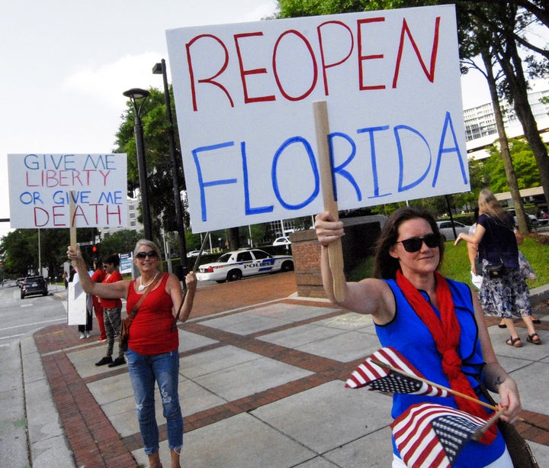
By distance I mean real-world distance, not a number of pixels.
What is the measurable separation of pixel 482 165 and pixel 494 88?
51328mm

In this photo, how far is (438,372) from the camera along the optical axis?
69.2 inches

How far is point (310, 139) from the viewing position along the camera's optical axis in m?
2.25

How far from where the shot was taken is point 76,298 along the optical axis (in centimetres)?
995

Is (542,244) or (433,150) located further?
(542,244)

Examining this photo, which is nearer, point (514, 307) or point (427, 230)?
point (427, 230)

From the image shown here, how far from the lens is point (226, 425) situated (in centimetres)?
440

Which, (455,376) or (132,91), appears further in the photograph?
(132,91)

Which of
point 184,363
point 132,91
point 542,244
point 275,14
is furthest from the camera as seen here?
point 275,14

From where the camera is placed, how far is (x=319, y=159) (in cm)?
170

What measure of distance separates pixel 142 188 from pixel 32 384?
5.12 m

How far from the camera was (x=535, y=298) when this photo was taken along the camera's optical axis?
738 cm

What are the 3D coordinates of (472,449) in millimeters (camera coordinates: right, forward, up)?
(670, 1611, -729)

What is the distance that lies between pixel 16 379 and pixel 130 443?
440 cm

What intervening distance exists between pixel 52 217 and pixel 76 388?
252cm

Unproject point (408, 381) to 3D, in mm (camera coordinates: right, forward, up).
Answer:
(445, 1581, -489)

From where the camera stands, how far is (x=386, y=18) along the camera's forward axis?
2398mm

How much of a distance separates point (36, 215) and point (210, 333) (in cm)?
458

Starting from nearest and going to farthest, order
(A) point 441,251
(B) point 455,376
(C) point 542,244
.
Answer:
(B) point 455,376
(A) point 441,251
(C) point 542,244

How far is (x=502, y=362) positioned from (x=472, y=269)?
147cm

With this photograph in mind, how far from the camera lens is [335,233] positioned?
5.57 ft

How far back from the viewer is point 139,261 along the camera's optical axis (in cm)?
362

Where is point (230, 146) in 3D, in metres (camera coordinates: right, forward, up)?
(-0.21, 2.25, 0.41)
